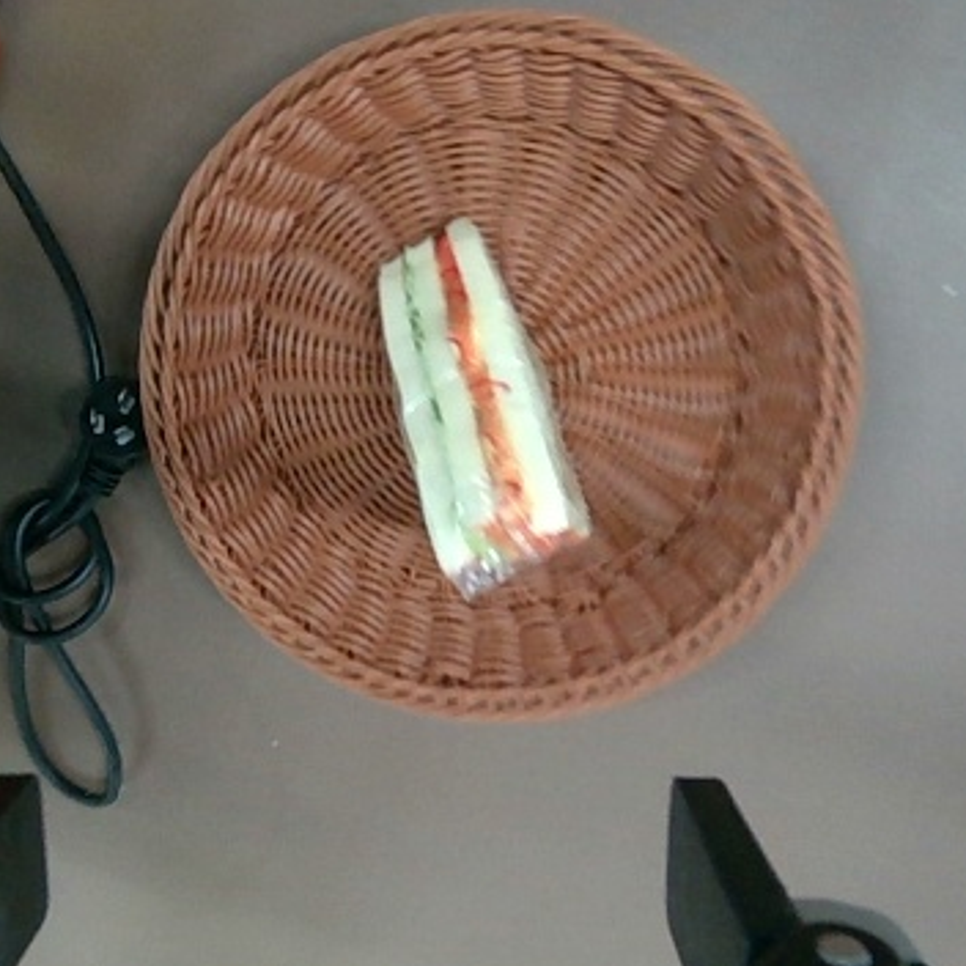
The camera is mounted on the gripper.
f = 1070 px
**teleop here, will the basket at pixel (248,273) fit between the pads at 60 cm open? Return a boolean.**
true

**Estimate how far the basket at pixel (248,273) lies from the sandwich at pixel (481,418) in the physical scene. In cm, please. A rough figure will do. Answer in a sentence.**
The estimated distance from the basket at pixel (248,273) to the sandwich at pixel (481,418) is 14 cm.

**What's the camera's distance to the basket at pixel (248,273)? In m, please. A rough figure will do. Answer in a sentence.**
In this image, the depth of the basket at pixel (248,273) is roughly 0.46 m.

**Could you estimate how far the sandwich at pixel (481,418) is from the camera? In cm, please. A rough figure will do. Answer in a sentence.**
The sandwich at pixel (481,418) has a depth from the camera of 39 cm.

